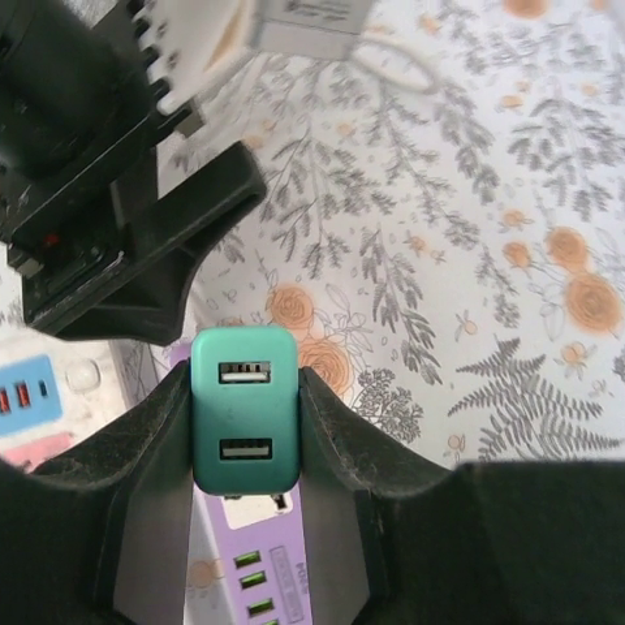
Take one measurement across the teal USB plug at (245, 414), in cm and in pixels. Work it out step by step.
Physical span ≈ 3.9 cm
Endpoints: (243, 327), (247, 494)
Span in pixels = √((247 − 243)² + (494 − 327)²) = 167 px
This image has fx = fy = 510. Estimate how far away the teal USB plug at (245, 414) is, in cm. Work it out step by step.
Distance from the camera = focal length × physical span / span in pixels = 510 × 3.9 / 167 = 11.9 cm
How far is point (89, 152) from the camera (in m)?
0.171
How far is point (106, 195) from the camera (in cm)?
18.6
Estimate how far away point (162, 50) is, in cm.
16.9
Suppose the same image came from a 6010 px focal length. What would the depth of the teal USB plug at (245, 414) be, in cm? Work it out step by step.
Distance from the camera = focal length × physical span / span in pixels = 6010 × 3.9 / 167 = 140.4 cm
